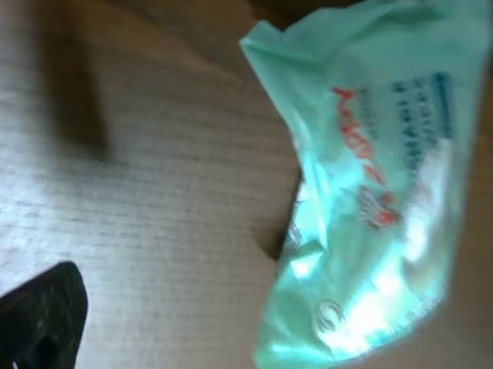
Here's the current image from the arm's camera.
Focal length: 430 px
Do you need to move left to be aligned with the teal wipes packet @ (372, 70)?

No

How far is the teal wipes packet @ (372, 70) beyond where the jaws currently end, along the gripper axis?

27 mm from the fingertips.

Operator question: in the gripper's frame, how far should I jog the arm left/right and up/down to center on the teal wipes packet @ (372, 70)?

Move the gripper 19 mm to the right and 43 mm up.

